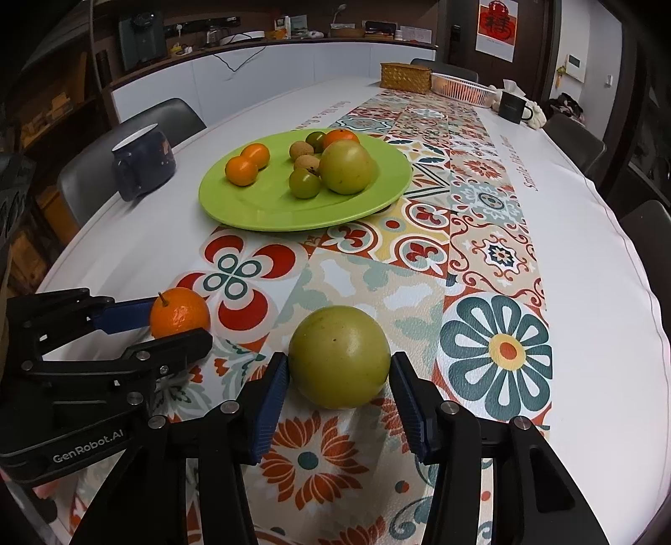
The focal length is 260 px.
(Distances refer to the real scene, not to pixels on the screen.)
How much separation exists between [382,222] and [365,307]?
86 millimetres

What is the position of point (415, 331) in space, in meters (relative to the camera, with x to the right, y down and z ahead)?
(0.046, 0.026, 0.150)

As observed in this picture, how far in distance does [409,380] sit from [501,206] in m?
0.240

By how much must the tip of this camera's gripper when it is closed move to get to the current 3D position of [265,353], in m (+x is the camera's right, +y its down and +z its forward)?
(-0.044, 0.001, 0.013)

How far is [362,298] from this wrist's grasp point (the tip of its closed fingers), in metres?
0.048

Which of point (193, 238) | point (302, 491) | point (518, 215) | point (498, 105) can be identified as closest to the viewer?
point (302, 491)

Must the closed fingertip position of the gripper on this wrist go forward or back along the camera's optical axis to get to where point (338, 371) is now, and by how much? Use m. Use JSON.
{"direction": "back", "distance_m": 0.030}

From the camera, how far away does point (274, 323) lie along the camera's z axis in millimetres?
154

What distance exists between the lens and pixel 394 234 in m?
0.201

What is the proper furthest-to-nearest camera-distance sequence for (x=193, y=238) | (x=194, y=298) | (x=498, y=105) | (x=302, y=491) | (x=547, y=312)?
(x=498, y=105) → (x=193, y=238) → (x=547, y=312) → (x=194, y=298) → (x=302, y=491)

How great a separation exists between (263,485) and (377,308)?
0.123 meters

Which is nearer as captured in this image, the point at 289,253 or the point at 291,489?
the point at 291,489

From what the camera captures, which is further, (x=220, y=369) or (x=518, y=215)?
(x=518, y=215)

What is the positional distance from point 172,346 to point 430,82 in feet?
3.390

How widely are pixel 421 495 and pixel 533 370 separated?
0.105 m

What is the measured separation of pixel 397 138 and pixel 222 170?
0.831ft

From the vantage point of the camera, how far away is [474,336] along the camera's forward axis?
14.6cm

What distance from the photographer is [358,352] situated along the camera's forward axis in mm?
102

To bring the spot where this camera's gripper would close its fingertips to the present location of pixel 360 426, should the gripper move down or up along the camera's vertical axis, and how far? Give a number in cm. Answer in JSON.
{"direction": "down", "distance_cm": 3.3}

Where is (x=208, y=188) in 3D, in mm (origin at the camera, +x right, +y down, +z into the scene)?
(-132, -101, 222)

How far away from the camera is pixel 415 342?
0.476 feet

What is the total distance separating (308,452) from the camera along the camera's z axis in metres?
0.109

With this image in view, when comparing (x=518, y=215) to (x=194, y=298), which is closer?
(x=194, y=298)

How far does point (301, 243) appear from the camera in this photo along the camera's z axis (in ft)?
0.641

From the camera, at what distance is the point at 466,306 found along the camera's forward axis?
0.159 meters

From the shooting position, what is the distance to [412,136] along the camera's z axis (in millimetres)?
346

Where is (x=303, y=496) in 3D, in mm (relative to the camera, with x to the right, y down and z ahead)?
(-17, 101, 95)
